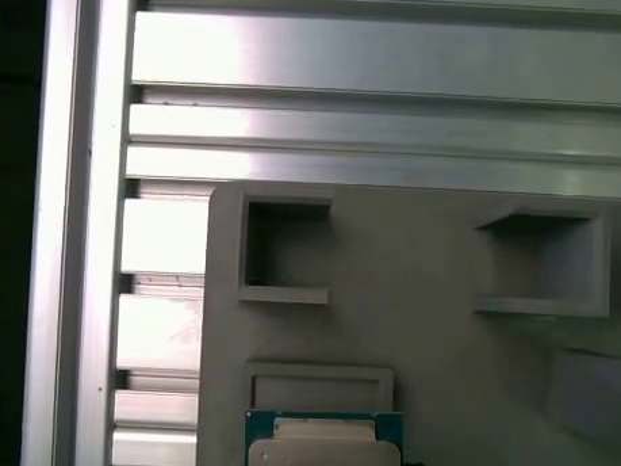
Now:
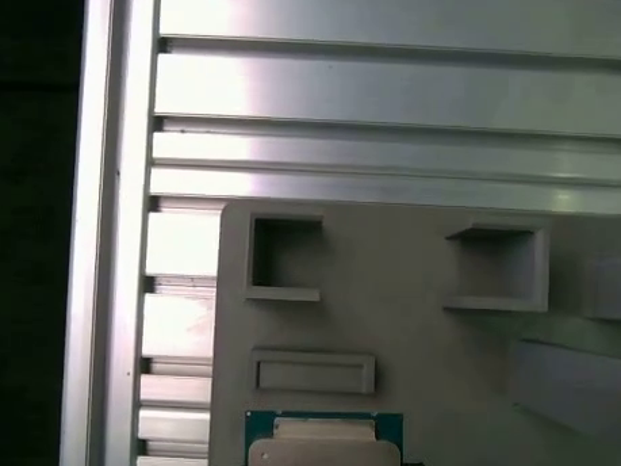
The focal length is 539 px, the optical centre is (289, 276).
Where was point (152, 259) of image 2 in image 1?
[127, 254]
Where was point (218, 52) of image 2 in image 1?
[207, 10]
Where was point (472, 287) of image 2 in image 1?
[508, 287]
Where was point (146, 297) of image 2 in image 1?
[122, 298]
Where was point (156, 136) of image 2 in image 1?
[133, 108]
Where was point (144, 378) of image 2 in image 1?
[119, 394]
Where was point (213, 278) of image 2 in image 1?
[200, 276]
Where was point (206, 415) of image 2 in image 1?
[191, 437]
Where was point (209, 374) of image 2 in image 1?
[195, 389]
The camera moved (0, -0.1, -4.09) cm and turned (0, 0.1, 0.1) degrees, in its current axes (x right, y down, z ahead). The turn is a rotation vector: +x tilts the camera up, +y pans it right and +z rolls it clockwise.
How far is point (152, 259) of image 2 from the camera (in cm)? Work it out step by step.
In image 1: (127, 254)
Lens distortion: small
With the camera's turn undone = (127, 254) rotated by (0, -0.1, -0.1) degrees = (126, 254)
Shift in x = 126 − 152 = -26 px
Pixels from centre = 126 − 289 = -163 px
Depth = (focal length × move right − pixels from centre × move ahead) / shift = (539 × 0 − (-163) × (-4.09)) / (-26) = (0 − 666.67) / (-26) = -666.67 / (-26) = 25.6 cm
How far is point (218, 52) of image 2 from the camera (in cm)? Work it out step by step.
In image 1: (207, 10)
Lens distortion: small
With the camera's turn undone = (207, 10) rotated by (0, -0.1, -0.1) degrees = (206, 10)
Shift in y = 10 − 52 = -42 px
Pixels from centre = 10 − 276 = -266 px
Depth = (focal length × move down − pixels from centre × move ahead) / shift = (539 × (-0.1) − (-266) × (-4.09)) / (-42) = (-53.9 − 1087.94) / (-42) = -1141.84 / (-42) = 27.2 cm
